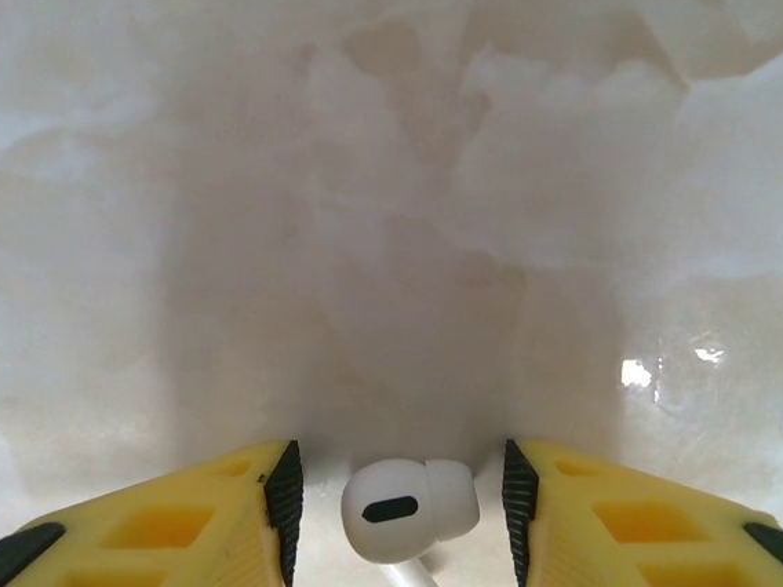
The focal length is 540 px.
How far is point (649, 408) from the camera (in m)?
0.09
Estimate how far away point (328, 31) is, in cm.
7.3
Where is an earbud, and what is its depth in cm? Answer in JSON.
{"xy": [401, 505], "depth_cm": 8.2}
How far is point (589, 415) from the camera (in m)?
0.09
